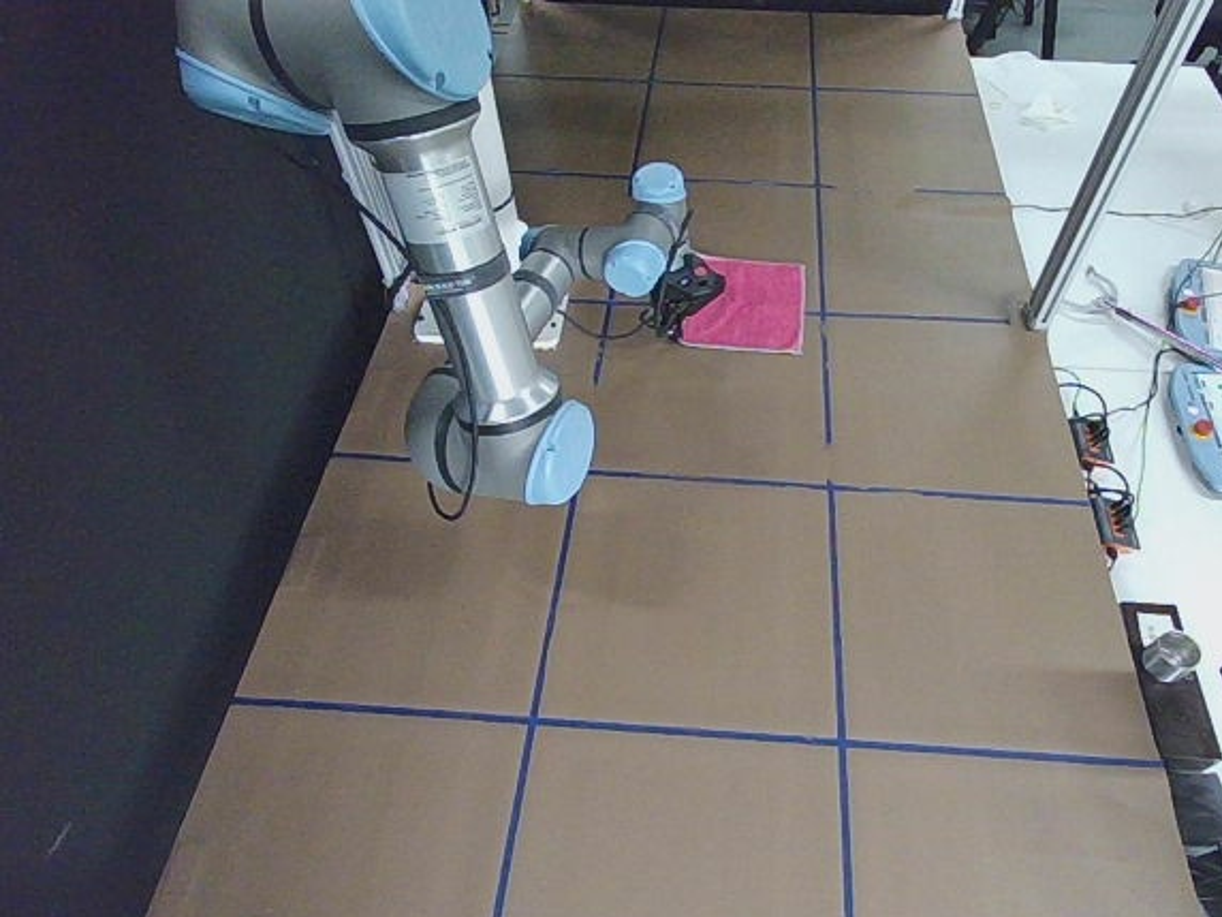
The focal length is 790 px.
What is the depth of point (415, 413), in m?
0.908
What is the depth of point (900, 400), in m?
1.342
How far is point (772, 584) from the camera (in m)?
1.134
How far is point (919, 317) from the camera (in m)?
1.455
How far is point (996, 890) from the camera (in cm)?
90.7
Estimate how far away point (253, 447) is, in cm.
120.1
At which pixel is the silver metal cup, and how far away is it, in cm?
(1173, 655), 108.7 cm
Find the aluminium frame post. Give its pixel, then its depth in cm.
(1178, 35), 101.5 cm
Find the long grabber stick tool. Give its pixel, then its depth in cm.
(1111, 300), 161.7 cm
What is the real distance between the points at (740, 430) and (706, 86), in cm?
110.0
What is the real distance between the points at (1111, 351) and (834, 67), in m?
1.011
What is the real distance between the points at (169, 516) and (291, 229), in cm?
50.8
